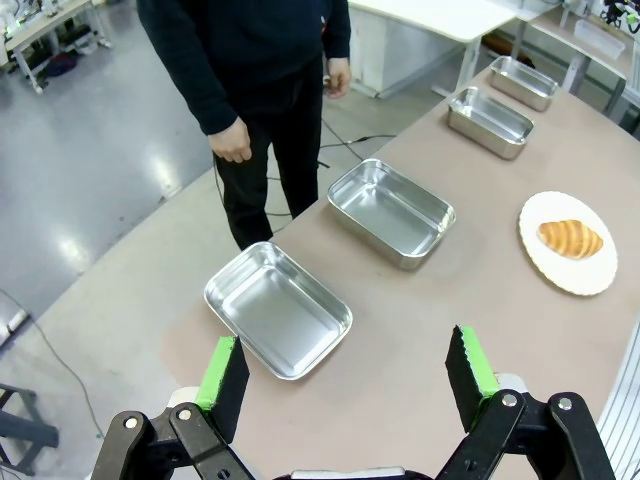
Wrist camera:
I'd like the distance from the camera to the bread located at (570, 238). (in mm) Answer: Looking through the camera, the bread located at (570, 238) is about 525 mm away.
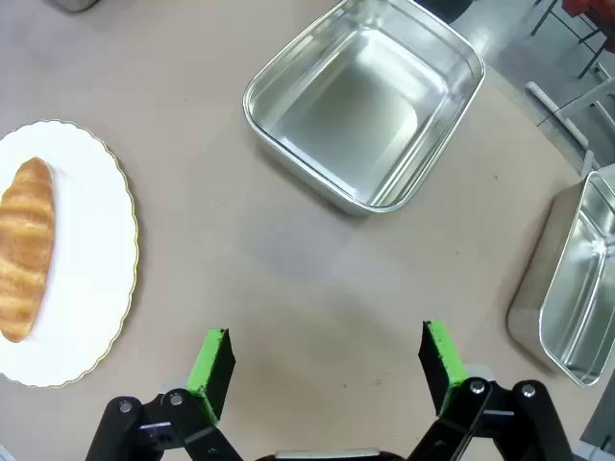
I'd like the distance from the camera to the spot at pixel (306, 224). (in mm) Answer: Looking through the camera, the spot at pixel (306, 224) is about 259 mm away.
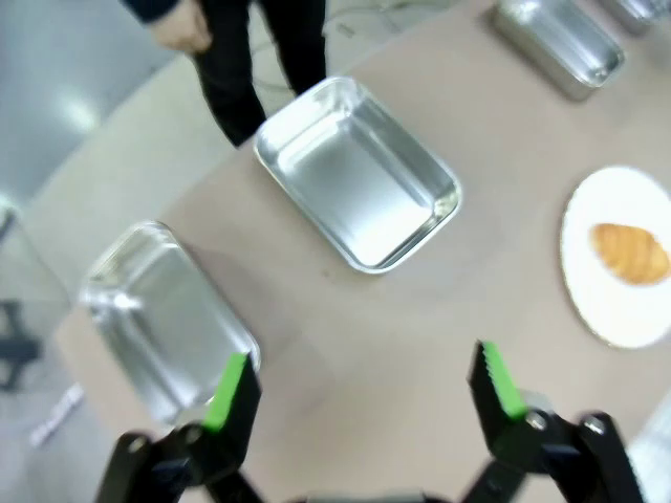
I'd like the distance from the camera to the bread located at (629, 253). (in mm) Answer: Looking through the camera, the bread located at (629, 253) is about 338 mm away.
